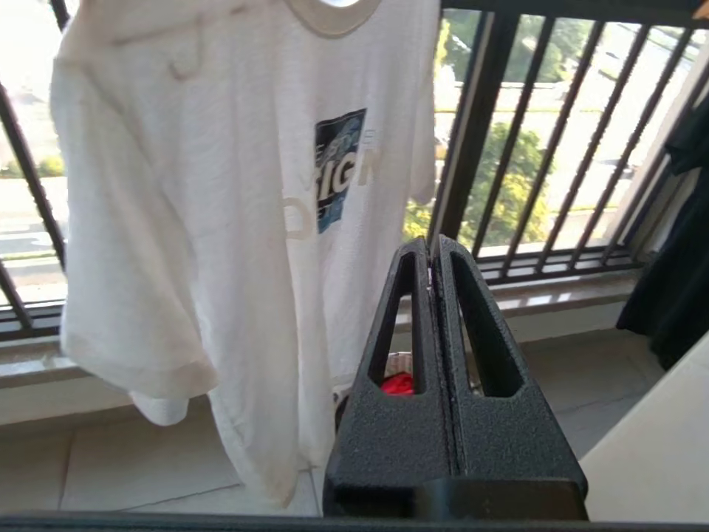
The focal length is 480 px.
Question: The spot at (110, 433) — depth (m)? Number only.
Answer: 1.318

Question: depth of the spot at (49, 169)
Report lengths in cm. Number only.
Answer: 101.9

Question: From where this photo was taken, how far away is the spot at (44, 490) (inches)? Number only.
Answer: 46.9

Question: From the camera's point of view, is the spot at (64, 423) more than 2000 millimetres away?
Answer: no

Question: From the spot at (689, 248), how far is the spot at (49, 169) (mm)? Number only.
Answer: 1311

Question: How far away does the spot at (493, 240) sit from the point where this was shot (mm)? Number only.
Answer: 1402

